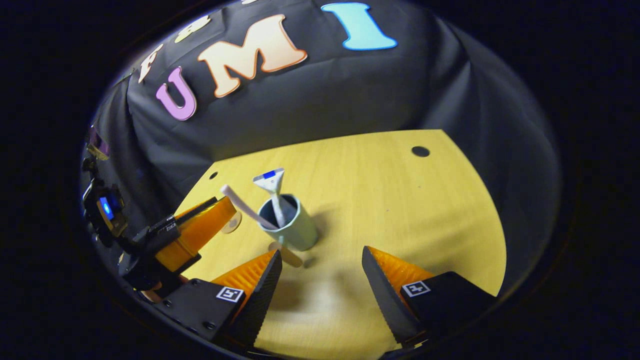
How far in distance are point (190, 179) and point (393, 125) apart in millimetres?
1139

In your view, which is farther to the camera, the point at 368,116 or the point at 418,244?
the point at 368,116

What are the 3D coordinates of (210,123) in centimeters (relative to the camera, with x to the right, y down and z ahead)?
(-48.7, -30.5, 53.5)

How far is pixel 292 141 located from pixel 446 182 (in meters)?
0.553

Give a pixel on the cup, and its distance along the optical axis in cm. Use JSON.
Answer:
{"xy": [296, 231], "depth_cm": 23.6}

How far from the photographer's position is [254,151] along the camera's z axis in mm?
670

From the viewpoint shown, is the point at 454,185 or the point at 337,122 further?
the point at 337,122

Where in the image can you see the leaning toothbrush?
(244,207)

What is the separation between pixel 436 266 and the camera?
6.92 inches

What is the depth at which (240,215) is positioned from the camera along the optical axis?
40.2cm

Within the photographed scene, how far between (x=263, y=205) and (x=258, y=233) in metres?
0.130

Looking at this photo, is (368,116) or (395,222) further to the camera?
(368,116)

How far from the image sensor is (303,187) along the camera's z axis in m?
0.420

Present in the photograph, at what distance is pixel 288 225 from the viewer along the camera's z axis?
221 mm

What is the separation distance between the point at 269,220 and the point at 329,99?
0.455 m

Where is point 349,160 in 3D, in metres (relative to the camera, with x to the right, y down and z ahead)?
(0.083, -0.079, 0.456)

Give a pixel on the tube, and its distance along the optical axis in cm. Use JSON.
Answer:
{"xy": [272, 186], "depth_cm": 22.2}

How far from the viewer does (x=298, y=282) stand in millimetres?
230

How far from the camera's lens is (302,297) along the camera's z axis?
0.674 feet

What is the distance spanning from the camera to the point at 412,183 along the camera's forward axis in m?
0.323
